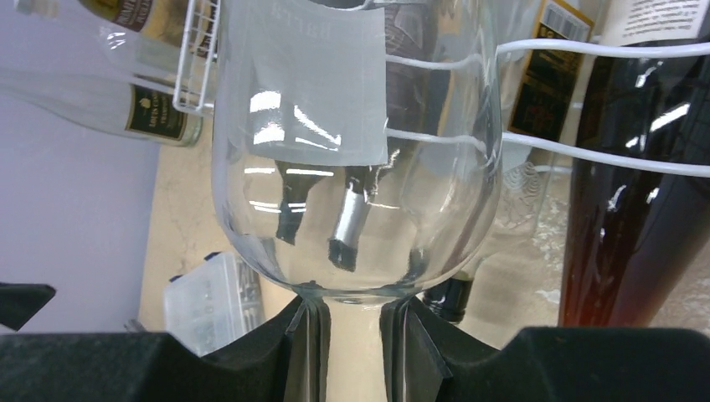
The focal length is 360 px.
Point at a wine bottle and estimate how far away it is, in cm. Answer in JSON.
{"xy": [111, 106], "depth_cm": 51.8}
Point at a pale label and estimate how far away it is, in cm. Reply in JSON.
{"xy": [644, 20], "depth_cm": 15.3}
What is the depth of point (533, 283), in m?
0.249
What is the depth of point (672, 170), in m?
0.122
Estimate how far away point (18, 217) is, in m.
0.617
